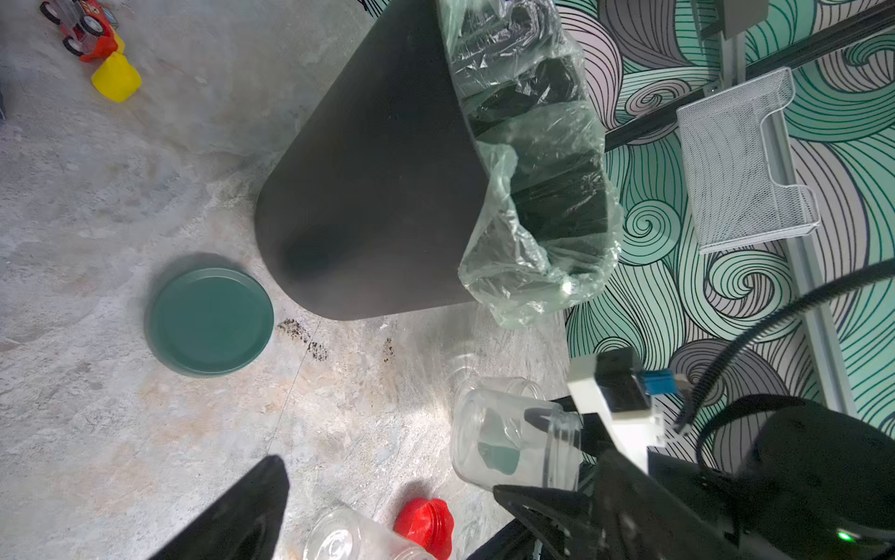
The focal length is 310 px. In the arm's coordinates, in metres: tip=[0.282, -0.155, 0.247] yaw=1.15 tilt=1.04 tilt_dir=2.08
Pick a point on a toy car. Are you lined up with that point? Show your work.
Toy car: at (80, 24)
Where the gripper would land if lowered straight down: (232, 416)
Error right in the image ≈ -0.138 m
Error up in the image ≈ 0.243 m
Image right, in the arm's axes = (cos(yaw), sin(yaw)) = (cos(1.15), sin(1.15)) = (0.408, 0.913)
Image up, in the arm's axes = (-sin(yaw), cos(yaw)) = (-0.913, 0.408)
Move = error right × image right + error up × image up = -0.138 × (0.408, 0.913) + 0.243 × (-0.913, 0.408) = (-0.278, -0.027) m
Goal = tip + move = (0.282, -0.155) + (-0.278, -0.027) = (0.004, -0.182) m
Distance to move = √((-0.278)² + (-0.027)²) = 0.279 m
Lined up (within 0.02 m)? 0.279 ≥ 0.02, so no
